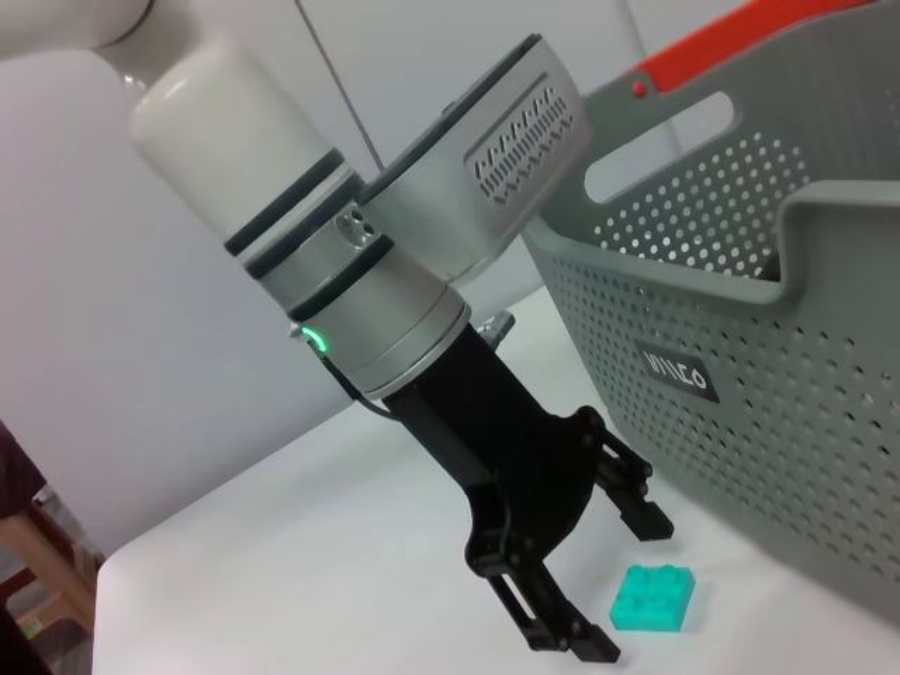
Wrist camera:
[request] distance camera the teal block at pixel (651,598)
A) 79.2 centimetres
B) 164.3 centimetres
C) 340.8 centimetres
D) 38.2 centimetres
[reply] D
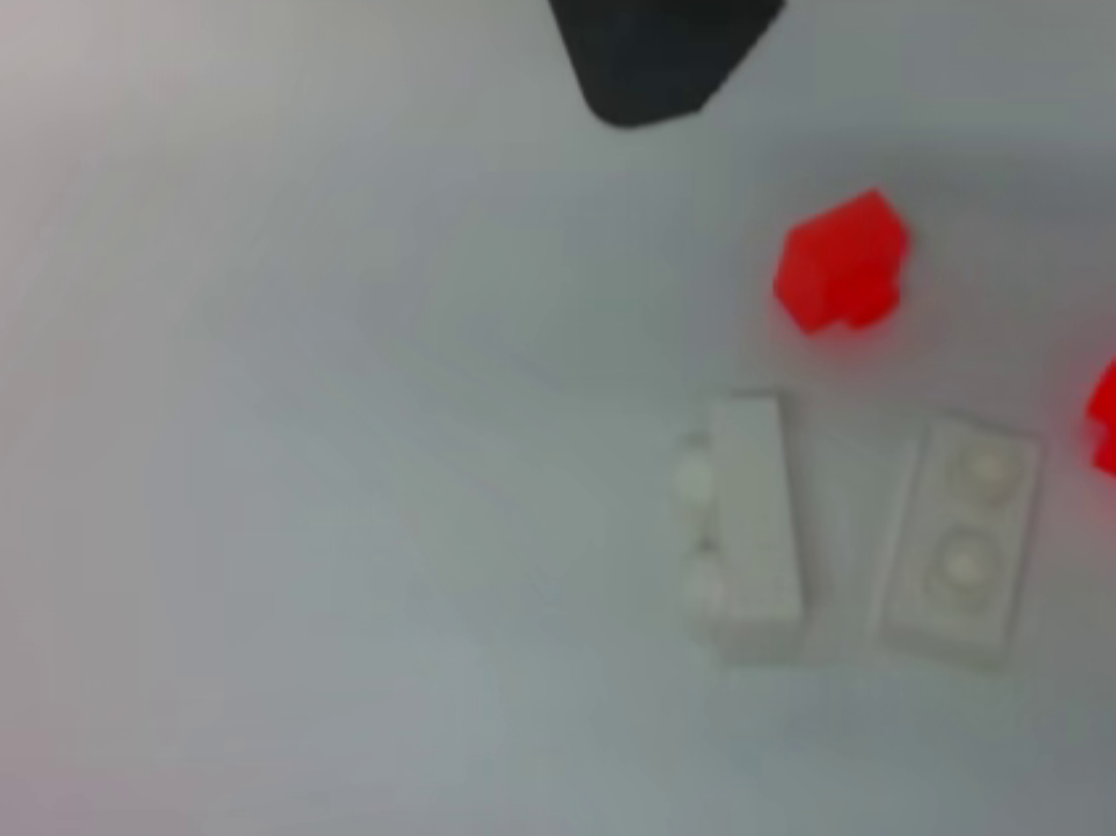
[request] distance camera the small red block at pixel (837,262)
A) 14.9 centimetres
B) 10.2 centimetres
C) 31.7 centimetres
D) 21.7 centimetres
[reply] D
